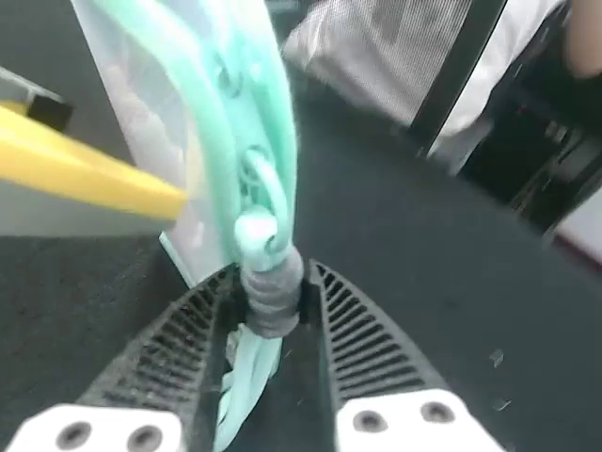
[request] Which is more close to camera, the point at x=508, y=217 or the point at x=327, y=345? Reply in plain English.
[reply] The point at x=327, y=345 sits closer.
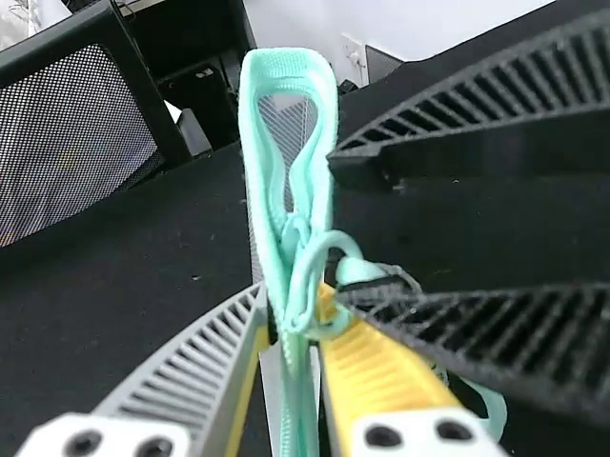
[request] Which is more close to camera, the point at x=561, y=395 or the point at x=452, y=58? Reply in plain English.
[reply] The point at x=561, y=395 sits closer.
